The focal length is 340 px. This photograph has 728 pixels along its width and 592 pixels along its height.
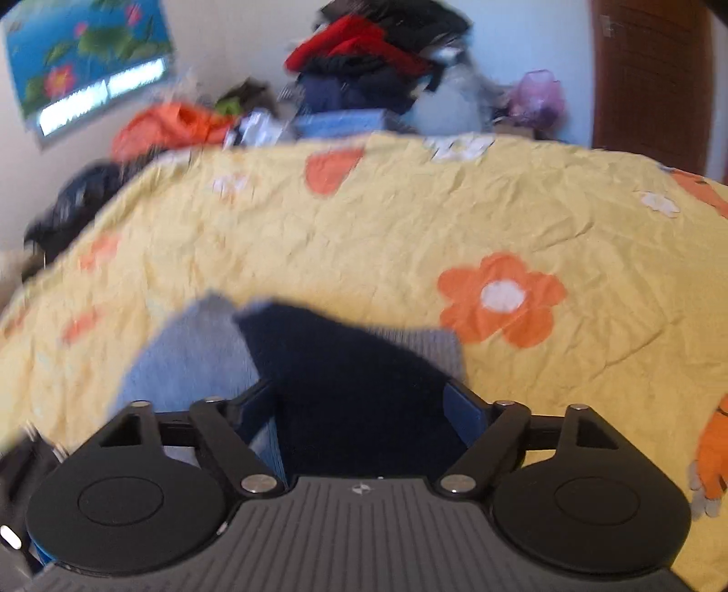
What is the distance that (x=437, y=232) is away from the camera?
0.987 feet

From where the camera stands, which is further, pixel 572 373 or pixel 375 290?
pixel 375 290

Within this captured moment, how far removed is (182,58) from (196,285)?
259.7cm

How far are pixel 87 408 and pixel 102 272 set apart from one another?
260 millimetres

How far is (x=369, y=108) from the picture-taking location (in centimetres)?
133.5

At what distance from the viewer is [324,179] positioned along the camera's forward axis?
1.398 ft

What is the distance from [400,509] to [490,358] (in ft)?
0.529

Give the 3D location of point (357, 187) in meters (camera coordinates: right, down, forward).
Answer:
(-0.002, -0.141, 0.393)

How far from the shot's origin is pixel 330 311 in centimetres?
24.9

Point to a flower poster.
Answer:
(91,59)

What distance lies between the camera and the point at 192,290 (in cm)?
30.6

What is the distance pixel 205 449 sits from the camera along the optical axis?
71 millimetres

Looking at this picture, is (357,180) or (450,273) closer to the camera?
(450,273)

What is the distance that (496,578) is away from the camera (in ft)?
0.108

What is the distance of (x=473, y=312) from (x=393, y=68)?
58.96 inches

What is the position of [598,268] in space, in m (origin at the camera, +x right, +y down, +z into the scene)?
(0.196, -0.030, 0.227)

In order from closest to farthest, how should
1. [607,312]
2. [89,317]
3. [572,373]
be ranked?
[572,373] < [607,312] < [89,317]

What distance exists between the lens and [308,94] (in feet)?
4.367
